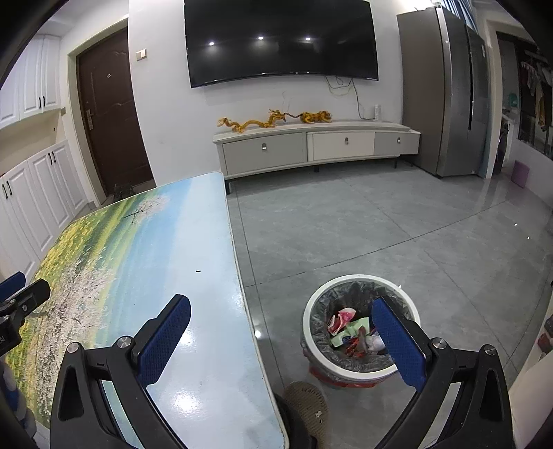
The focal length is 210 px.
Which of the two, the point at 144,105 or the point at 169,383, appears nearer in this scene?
the point at 169,383

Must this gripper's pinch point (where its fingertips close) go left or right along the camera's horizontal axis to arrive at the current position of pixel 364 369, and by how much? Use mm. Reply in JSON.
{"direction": "right", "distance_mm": 144}

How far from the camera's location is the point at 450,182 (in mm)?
1503

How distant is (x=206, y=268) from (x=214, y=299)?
5.1 centimetres

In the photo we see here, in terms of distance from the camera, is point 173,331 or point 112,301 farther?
point 112,301

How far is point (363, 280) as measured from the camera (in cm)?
45.2

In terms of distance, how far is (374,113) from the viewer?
1.627 meters

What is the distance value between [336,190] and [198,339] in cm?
135.9

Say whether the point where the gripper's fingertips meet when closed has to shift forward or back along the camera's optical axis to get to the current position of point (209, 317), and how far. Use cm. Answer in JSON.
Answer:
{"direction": "forward", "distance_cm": 6.6}

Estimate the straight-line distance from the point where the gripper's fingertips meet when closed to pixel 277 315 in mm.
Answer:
612

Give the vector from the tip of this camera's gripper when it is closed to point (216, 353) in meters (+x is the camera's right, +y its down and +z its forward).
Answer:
(-0.059, 0.070, 0.034)

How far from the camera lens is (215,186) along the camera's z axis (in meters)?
0.450

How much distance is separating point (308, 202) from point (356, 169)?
72.9 cm

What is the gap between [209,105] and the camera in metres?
1.329

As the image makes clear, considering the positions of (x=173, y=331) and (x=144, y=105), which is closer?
(x=173, y=331)

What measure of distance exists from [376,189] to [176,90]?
1660mm

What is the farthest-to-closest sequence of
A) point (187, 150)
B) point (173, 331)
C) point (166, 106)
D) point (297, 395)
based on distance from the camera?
point (187, 150)
point (166, 106)
point (297, 395)
point (173, 331)

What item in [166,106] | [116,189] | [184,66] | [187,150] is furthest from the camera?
[116,189]

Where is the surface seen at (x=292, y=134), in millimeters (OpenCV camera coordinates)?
(77, -694, 1348)

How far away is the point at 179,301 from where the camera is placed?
3.71 inches

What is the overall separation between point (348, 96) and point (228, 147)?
3.773 feet

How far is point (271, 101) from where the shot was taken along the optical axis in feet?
4.670

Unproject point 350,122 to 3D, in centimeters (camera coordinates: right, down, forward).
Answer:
(57.5, -94.5, 153.5)

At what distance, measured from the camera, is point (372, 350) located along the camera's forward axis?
37.4cm

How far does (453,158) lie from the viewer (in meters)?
1.416

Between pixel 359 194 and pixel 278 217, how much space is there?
23.04 inches

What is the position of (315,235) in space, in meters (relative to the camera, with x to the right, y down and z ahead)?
(0.163, 0.001, 1.027)
